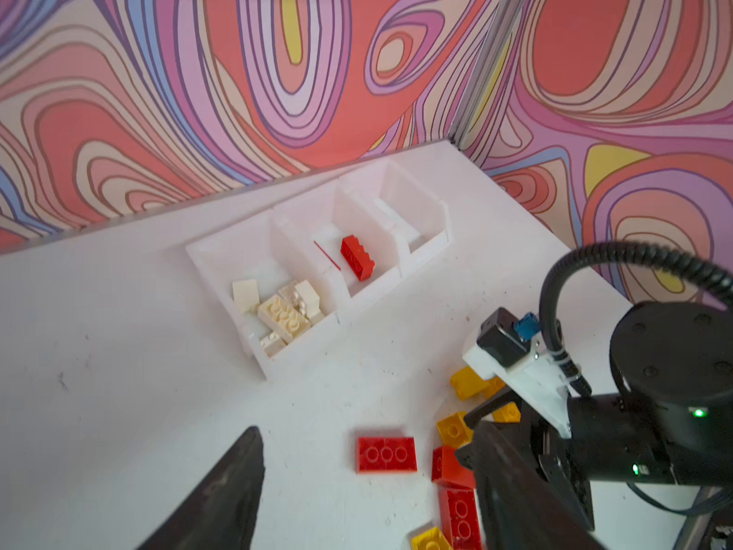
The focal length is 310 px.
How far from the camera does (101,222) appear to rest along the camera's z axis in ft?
1.58

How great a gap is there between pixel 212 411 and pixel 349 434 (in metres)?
0.16

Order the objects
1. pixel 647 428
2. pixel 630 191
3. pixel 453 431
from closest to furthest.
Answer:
pixel 647 428 < pixel 453 431 < pixel 630 191

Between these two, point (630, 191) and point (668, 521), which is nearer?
point (668, 521)

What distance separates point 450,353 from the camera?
44.5 centimetres

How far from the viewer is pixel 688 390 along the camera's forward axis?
0.15m

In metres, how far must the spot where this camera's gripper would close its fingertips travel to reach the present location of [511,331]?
0.18

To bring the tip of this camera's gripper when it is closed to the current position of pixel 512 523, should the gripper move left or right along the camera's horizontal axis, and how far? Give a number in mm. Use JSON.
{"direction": "right", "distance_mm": 36}

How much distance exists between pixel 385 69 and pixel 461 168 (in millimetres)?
268

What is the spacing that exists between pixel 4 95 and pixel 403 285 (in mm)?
533

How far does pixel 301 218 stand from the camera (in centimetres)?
47.6

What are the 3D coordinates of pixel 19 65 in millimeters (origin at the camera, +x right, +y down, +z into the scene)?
(-382, -215, 332)

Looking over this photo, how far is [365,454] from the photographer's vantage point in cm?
33.5

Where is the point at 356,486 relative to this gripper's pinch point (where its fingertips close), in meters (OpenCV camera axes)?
(-0.009, 0.163, 0.241)

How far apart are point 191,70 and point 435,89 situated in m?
0.50

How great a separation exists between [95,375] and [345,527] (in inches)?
12.44

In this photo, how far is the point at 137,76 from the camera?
0.39 m

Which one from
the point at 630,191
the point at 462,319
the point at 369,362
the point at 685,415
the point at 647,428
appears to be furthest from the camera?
the point at 630,191

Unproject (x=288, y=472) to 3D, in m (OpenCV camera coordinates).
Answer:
(-0.083, 0.196, 0.330)

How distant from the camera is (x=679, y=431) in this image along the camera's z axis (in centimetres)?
17.4

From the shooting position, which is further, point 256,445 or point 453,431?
point 453,431

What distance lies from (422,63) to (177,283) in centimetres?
60.1

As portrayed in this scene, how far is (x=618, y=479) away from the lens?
0.735ft

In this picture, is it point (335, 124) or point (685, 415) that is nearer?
point (685, 415)

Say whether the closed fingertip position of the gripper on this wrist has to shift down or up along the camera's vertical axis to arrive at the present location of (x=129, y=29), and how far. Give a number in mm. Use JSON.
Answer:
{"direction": "up", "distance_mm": 324}

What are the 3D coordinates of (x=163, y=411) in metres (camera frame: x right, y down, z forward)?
(-0.224, 0.140, 0.340)

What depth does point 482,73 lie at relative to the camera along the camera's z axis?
0.72 meters
